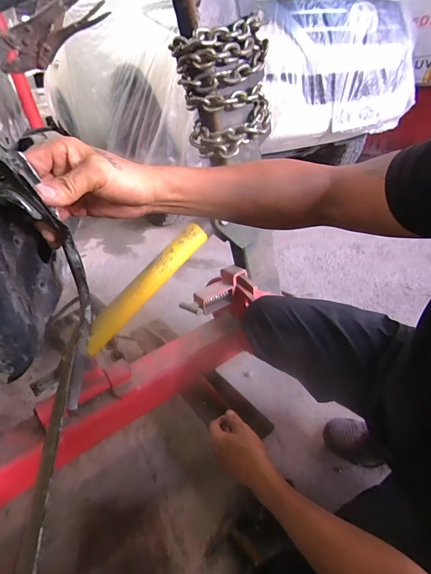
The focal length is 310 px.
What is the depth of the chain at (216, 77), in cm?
65.4
